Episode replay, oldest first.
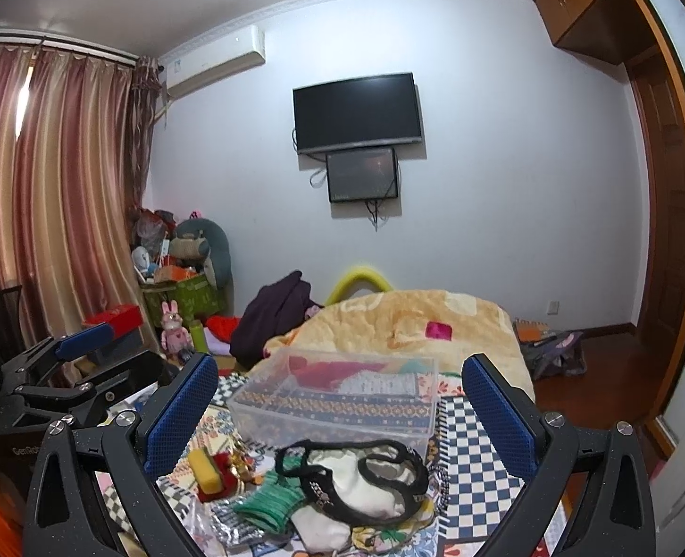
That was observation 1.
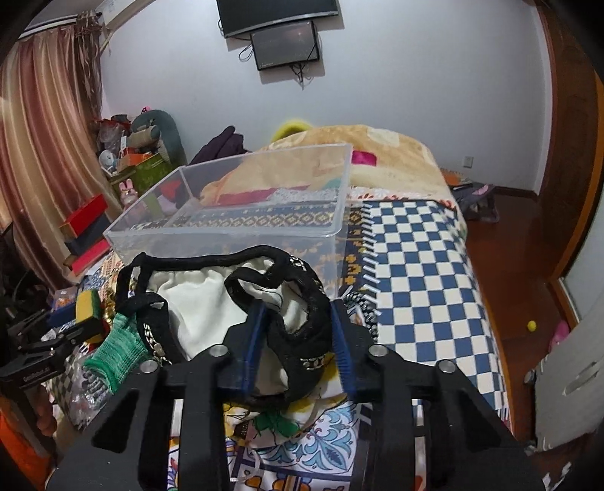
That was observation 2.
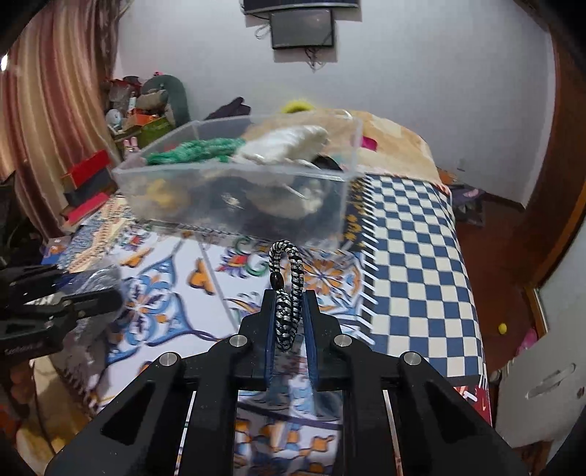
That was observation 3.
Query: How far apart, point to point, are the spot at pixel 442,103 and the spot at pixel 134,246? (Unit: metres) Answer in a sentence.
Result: A straight line from the spot at pixel 442,103 to the spot at pixel 134,246 would be 1.77 metres long.
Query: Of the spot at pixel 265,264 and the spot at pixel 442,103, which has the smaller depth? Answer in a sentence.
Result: Comparing the spot at pixel 265,264 with the spot at pixel 442,103, the nearer to the camera is the spot at pixel 265,264.
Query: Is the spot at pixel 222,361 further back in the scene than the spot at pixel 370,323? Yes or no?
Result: No.
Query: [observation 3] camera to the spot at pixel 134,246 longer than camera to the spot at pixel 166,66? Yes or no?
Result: No.
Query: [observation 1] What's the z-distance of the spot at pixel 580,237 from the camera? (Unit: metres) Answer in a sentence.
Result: From the lens, the spot at pixel 580,237 is about 1.41 metres away.
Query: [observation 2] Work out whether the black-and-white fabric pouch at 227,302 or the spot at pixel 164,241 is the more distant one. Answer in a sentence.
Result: Of the black-and-white fabric pouch at 227,302 and the spot at pixel 164,241, the one with the larger depth is the spot at pixel 164,241.
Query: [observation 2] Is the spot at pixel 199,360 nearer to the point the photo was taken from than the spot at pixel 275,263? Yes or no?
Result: Yes.
